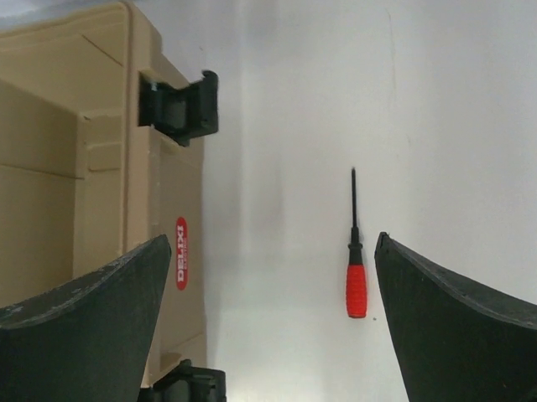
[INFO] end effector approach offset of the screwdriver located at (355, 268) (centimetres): 10.7
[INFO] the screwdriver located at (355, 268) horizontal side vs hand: right
